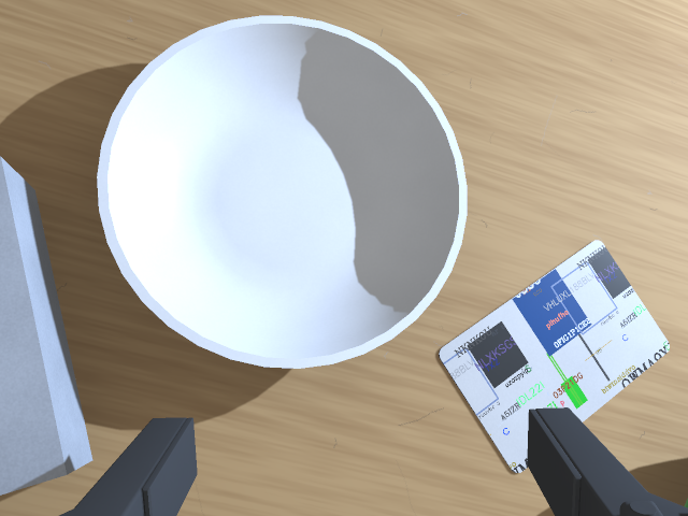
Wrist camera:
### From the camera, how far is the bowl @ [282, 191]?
0.222 meters

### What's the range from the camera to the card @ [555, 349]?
0.233 meters

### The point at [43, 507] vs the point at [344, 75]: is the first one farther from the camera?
No

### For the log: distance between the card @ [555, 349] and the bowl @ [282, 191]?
0.121 meters

